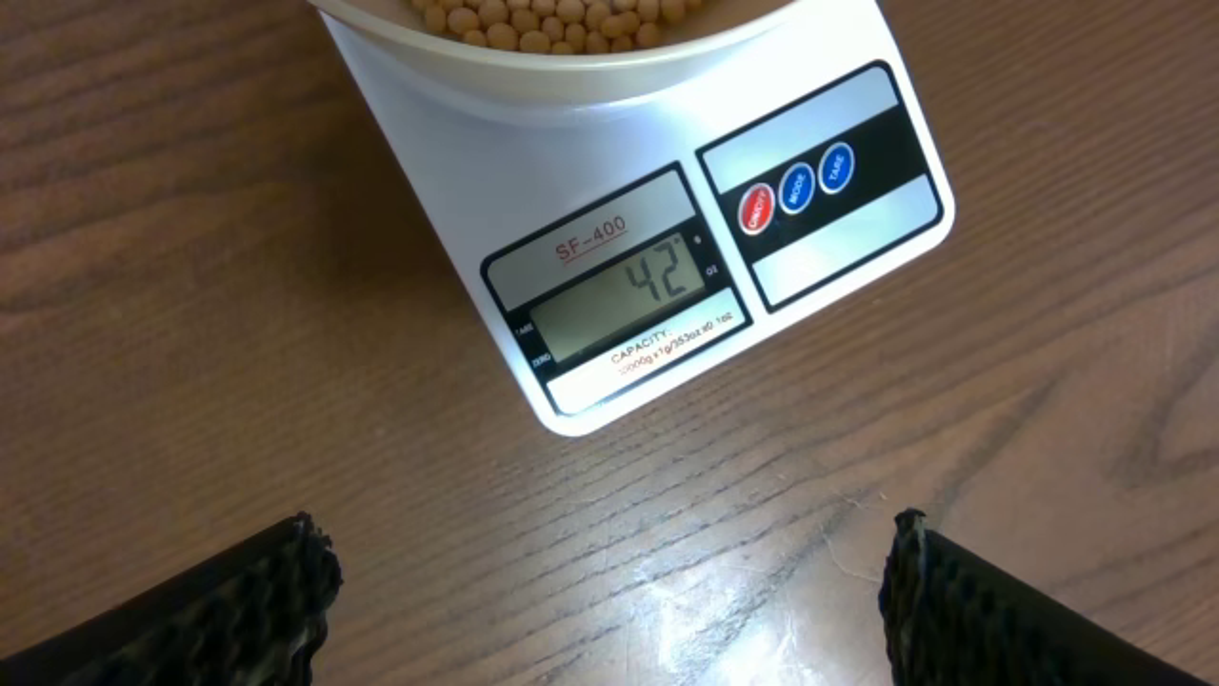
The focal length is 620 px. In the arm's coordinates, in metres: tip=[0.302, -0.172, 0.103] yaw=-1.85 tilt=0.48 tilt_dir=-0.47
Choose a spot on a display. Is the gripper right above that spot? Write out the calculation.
Display: at (654, 279)
Spot straight below the gripper: (577, 449)
Gap right in the picture ≈ 0.023 m
Gap up in the picture ≈ 0.055 m
Picture right, in the arm's axes = (cos(yaw), sin(yaw)) = (cos(-1.85), sin(-1.85)) = (-0.276, -0.961)
Picture up, in the arm's axes = (-sin(yaw), cos(yaw)) = (0.961, -0.276)
Move = gap right × picture right + gap up × picture up = 0.023 × (-0.276, -0.961) + 0.055 × (0.961, -0.276) = (0.047, -0.037) m
Goal = tip + move = (0.302, -0.172) + (0.047, -0.037) = (0.349, -0.209) m
Distance to move = √(0.047² + (-0.037)²) = 0.060 m
Lined up (within 0.02 m)? 0.060 ≥ 0.02, so no
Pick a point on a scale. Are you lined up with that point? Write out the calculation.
Scale: at (658, 221)
Spot straight below the gripper: (577, 449)
Gap right in the picture ≈ 0.023 m
Gap up in the picture ≈ 0.072 m
Picture right, in the arm's axes = (cos(yaw), sin(yaw)) = (cos(-1.85), sin(-1.85)) = (-0.276, -0.961)
Picture up, in the arm's axes = (-sin(yaw), cos(yaw)) = (0.961, -0.276)
Move = gap right × picture right + gap up × picture up = 0.023 × (-0.276, -0.961) + 0.072 × (0.961, -0.276) = (0.063, -0.042) m
Goal = tip + move = (0.302, -0.172) + (0.063, -0.042) = (0.365, -0.214) m
Distance to move = √(0.063² + (-0.042)²) = 0.076 m
Lined up (within 0.02 m)? 0.076 ≥ 0.02, so no
